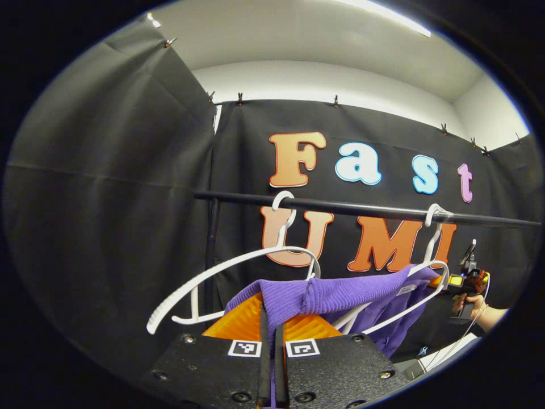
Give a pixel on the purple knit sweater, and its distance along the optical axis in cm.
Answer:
[329, 295], 10.6 cm

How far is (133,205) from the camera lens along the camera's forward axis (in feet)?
1.31

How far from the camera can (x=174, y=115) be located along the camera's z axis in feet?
1.79

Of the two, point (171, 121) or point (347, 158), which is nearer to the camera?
point (171, 121)

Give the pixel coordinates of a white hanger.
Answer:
[447, 274]

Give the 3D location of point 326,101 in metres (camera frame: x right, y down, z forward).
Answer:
(0.337, -0.728, 0.923)

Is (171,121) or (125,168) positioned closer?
(125,168)

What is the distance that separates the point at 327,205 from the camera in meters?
0.23

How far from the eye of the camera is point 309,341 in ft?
0.20

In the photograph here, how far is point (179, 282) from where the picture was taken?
574 mm

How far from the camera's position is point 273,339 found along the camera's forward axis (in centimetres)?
7.3

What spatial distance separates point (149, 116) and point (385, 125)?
1.13m

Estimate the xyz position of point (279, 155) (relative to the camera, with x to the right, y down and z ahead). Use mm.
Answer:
(34, -265, 832)

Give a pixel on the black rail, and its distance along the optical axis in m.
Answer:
(363, 209), 0.214 m

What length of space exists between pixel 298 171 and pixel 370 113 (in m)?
0.64

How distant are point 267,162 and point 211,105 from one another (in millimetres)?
538

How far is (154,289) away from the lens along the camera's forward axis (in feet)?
1.43

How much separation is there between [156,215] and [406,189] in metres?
1.07

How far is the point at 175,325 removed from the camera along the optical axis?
0.49m
